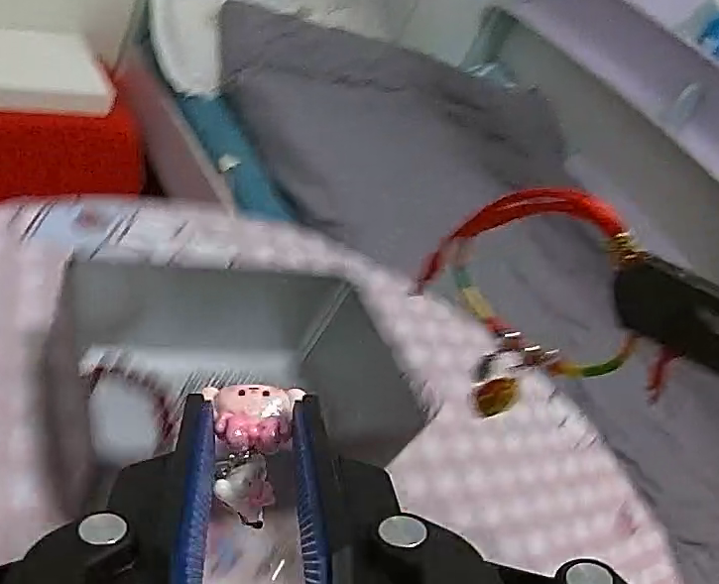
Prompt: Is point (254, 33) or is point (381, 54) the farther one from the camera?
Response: point (381, 54)

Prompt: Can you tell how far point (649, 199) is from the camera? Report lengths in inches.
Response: 62.7 inches

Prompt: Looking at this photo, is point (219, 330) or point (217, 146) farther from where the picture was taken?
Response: point (217, 146)

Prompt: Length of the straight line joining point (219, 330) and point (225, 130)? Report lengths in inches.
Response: 34.2 inches

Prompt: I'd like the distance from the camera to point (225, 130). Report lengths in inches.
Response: 42.8 inches

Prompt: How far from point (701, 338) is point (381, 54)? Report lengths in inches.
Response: 52.7 inches

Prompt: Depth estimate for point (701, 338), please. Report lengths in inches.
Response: 5.2 inches

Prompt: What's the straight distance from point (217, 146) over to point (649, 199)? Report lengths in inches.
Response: 47.5 inches

